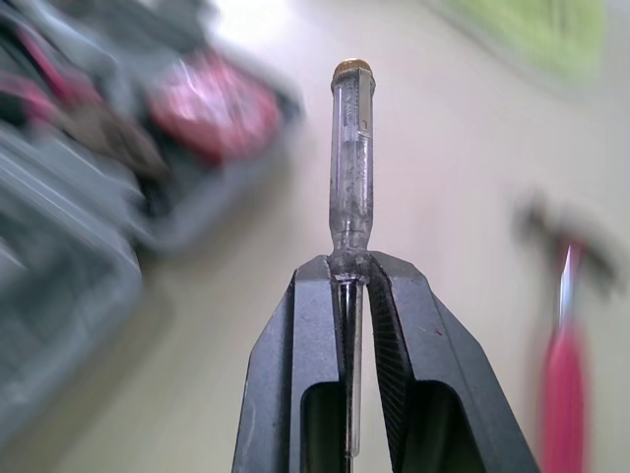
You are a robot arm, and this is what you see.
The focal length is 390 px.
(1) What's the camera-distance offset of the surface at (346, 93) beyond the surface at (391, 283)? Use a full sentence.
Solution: Along the optical axis, the surface at (346, 93) lies beyond the surface at (391, 283) by 0.037 m.
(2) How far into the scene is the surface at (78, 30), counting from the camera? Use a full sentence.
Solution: The estimated depth of the surface at (78, 30) from the camera is 0.193 m.
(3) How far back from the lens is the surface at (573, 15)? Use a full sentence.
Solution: The range from the camera to the surface at (573, 15) is 0.342 m.
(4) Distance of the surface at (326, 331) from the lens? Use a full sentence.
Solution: Relative to the camera, the surface at (326, 331) sits at a depth of 0.065 m.
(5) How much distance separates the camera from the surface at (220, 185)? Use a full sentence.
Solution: From the viewpoint of this photo, the surface at (220, 185) is 0.172 m away.
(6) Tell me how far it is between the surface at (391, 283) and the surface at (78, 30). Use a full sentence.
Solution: The Euclidean distance from the surface at (391, 283) to the surface at (78, 30) measures 0.213 m.
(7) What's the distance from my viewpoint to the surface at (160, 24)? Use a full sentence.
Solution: From where the picture was taken, the surface at (160, 24) is about 0.215 m away.
